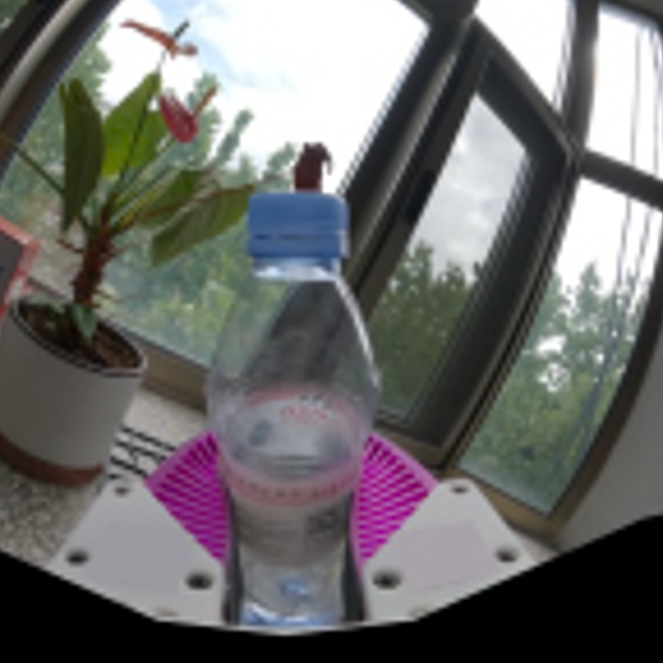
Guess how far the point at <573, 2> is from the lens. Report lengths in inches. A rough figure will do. 42 inches.
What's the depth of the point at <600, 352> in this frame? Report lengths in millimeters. 1015 millimeters.
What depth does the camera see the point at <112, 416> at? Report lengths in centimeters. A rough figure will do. 36 centimeters.
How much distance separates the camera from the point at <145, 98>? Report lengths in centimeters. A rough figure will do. 37 centimeters.
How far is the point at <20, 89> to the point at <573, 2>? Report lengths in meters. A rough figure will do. 2.07 meters.
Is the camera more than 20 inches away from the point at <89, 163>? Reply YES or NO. NO.
